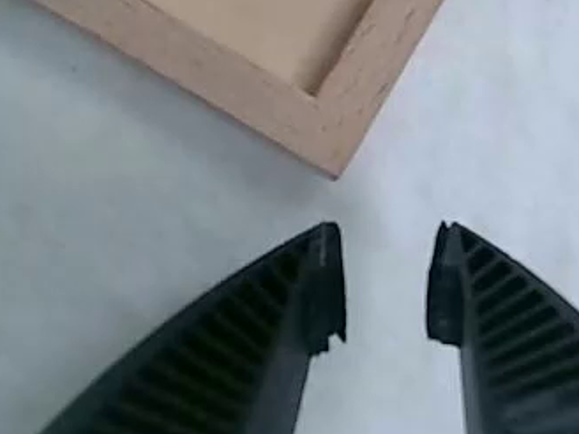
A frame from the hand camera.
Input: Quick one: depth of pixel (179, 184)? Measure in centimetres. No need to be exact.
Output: Estimated at 14 centimetres.
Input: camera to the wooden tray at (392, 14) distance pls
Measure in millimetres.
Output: Its depth is about 129 millimetres.
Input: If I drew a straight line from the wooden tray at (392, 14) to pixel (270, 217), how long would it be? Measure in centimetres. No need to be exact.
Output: The distance is about 4 centimetres.
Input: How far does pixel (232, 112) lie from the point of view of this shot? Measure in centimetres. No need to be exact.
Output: 13 centimetres or so.
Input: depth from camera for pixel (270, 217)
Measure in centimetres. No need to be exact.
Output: The depth is 14 centimetres.
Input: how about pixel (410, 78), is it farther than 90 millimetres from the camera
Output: yes
